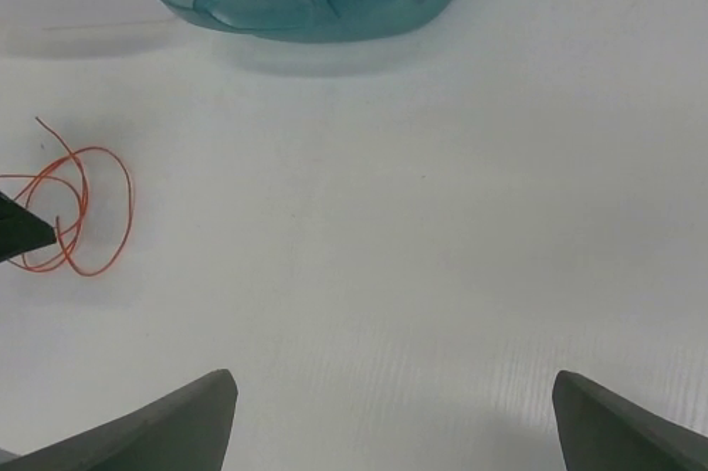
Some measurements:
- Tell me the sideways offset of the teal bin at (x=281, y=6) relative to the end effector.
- 6.9 centimetres left
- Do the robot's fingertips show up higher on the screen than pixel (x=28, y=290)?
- no
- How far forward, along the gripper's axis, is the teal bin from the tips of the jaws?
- 28.4 centimetres
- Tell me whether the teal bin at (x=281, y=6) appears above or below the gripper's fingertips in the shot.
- above
